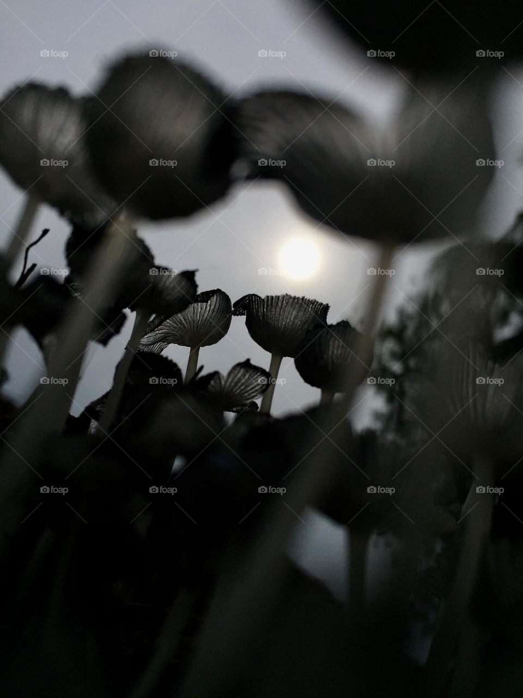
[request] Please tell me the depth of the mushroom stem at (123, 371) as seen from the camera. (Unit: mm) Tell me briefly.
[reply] Somewhere near 137 millimeters.
